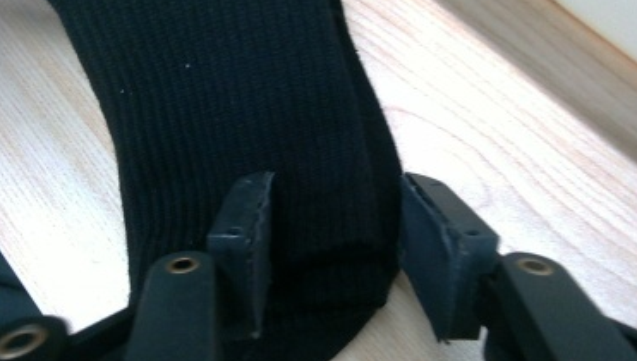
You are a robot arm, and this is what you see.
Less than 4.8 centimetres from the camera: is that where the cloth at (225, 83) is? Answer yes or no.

No

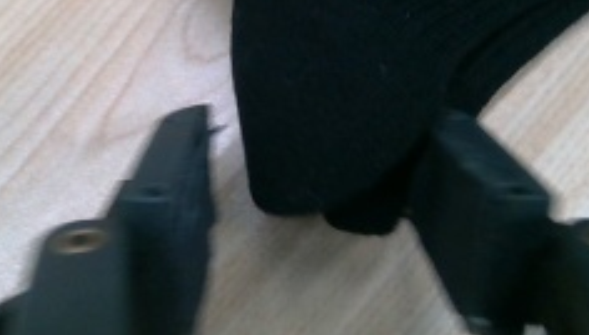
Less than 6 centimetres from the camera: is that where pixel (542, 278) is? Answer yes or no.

No

